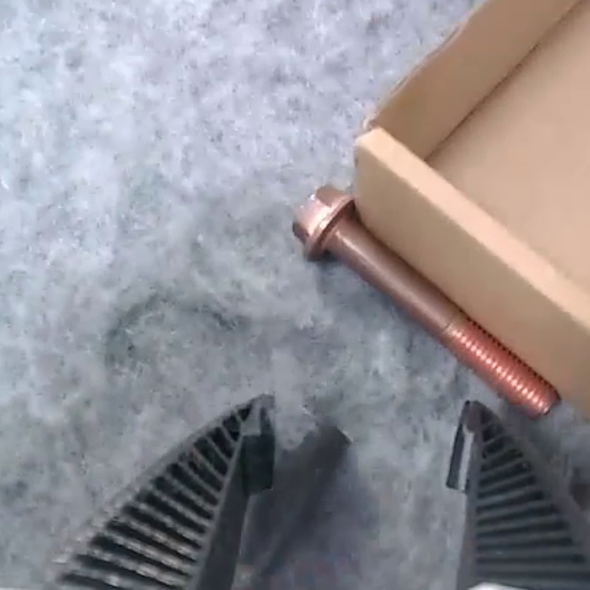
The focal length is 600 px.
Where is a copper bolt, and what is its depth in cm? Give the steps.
Pixel: (421, 301)
Edge pixels: (307, 204), (517, 404)
Apparent span = √((517 - 307)² + (404 - 204)²) = 290 px
Actual span ≈ 7.0 cm
Distance = focal length × actual span / apparent span = 600 × 7.0 / 290 = 14.5 cm
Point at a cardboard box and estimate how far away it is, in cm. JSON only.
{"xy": [514, 288], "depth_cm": 11.8}
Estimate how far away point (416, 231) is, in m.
0.13
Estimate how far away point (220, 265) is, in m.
0.16
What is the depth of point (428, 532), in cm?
13.5
